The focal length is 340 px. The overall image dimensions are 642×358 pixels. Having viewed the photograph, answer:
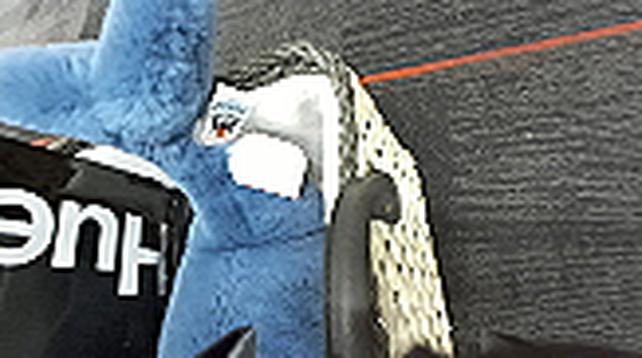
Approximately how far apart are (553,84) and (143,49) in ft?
1.002

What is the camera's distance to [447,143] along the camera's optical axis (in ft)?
1.028

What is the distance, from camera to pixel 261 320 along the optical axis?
0.210 meters

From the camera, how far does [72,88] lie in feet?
0.553

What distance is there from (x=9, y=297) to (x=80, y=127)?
0.122m

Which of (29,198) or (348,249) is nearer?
(348,249)

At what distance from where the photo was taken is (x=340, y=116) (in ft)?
0.555

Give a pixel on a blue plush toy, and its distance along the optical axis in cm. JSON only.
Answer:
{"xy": [234, 277], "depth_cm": 22.7}

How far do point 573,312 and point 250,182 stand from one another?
240 mm

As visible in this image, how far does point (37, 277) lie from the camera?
218 millimetres

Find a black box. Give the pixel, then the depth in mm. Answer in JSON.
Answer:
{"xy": [76, 257], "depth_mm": 240}

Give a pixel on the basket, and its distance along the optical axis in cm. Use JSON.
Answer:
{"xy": [407, 249], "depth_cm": 22.3}

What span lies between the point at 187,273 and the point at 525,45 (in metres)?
0.342

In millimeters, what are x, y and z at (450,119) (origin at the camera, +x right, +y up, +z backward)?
(119, 54, -318)

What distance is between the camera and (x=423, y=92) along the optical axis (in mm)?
337

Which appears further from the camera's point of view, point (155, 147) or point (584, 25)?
point (584, 25)

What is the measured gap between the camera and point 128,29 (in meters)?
0.145

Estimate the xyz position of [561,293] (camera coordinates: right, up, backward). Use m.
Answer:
(0.171, -0.082, -0.249)

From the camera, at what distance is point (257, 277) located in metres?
0.224

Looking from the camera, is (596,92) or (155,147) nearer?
(155,147)
